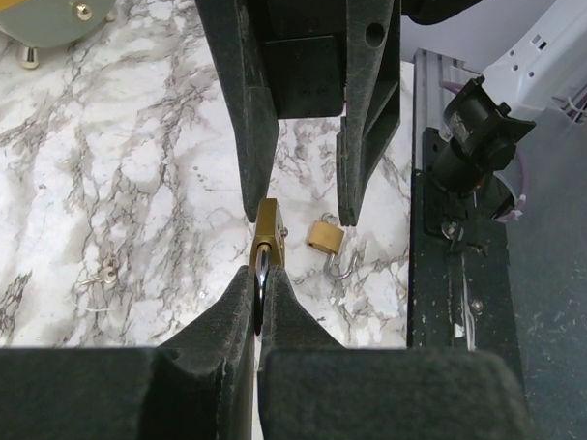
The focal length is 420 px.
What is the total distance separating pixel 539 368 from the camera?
450 millimetres

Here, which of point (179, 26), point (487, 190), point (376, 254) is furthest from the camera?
point (179, 26)

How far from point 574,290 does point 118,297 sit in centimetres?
53.4

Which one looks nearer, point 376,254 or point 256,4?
point 256,4

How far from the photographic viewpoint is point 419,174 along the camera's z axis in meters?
0.583

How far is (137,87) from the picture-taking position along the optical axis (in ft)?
1.837

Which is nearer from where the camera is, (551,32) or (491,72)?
(551,32)

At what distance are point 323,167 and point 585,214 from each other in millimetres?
393

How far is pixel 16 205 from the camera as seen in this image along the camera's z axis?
0.423 meters

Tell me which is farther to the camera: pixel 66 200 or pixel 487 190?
pixel 487 190

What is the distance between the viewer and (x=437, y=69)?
743 mm

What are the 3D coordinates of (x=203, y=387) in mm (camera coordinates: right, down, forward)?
(-10, 18, 44)

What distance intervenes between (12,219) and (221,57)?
1.141 feet

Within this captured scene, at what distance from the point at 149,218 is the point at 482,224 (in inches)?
16.31

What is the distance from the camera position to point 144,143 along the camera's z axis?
507mm

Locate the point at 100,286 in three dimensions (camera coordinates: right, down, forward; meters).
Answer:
(-0.186, 0.064, 0.395)

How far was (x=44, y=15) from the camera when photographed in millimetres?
496

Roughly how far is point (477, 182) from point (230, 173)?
1.033 ft

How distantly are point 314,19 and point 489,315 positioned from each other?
403 mm

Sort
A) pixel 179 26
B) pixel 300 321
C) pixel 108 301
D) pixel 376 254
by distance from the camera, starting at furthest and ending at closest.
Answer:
pixel 179 26, pixel 376 254, pixel 108 301, pixel 300 321

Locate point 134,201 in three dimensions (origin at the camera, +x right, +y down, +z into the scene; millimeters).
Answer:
(-175, -20, 457)

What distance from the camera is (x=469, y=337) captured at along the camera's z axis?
1.491 ft

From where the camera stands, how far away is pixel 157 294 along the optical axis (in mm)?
404
